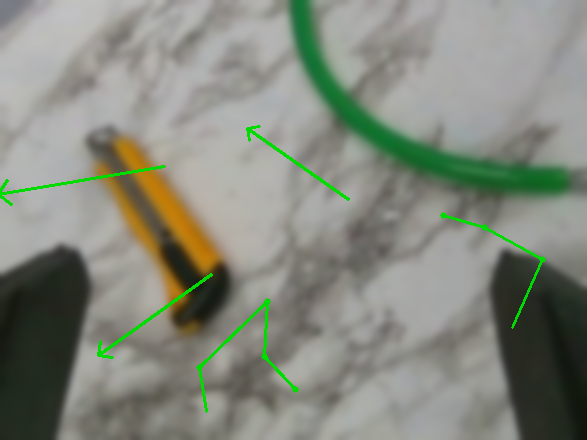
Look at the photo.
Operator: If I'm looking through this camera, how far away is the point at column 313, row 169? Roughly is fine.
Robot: roughly 39 cm
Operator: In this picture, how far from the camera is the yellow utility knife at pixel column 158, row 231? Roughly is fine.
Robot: roughly 40 cm
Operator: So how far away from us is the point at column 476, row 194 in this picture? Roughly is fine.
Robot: roughly 35 cm
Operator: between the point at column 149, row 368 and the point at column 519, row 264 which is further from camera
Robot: the point at column 149, row 368
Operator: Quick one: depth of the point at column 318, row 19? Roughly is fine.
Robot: roughly 43 cm
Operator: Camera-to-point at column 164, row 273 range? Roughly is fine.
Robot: roughly 39 cm
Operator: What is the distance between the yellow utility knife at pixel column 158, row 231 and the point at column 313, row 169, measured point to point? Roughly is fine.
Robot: roughly 9 cm
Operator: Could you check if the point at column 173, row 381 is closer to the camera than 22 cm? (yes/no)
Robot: no
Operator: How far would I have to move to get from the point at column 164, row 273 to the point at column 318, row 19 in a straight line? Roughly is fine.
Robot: roughly 17 cm
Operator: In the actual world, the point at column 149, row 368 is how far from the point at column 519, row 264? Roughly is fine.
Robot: roughly 29 cm
